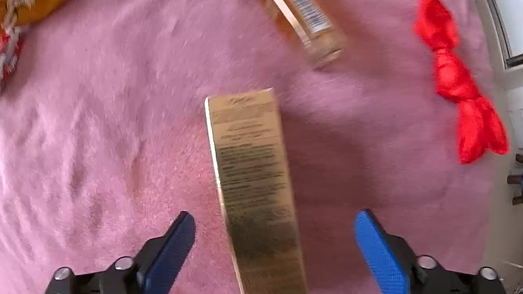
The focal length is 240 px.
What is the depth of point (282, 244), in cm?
11.8
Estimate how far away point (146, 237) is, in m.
0.140
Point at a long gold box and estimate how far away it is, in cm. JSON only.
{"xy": [256, 203], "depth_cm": 11.7}
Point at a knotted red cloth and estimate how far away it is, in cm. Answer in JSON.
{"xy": [458, 77], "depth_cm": 15.7}
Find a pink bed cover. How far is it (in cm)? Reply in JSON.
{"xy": [117, 124], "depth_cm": 14.2}
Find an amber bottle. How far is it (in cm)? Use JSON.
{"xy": [295, 2], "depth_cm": 13.9}
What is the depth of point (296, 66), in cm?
16.3
